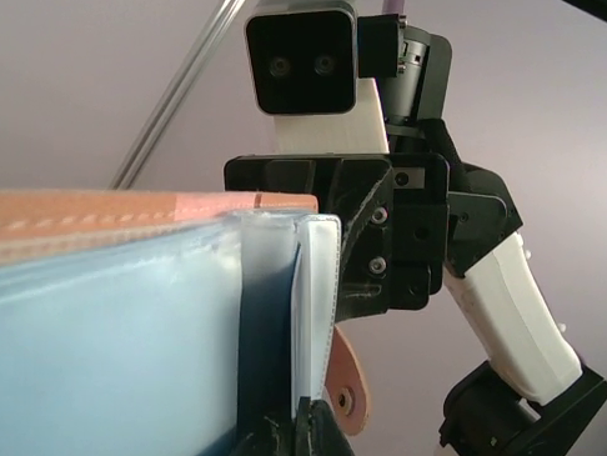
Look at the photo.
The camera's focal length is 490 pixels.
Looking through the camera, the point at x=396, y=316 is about 0.819m away.
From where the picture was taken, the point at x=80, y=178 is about 0.884m away.
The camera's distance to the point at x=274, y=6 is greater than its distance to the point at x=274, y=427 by 0.112m.
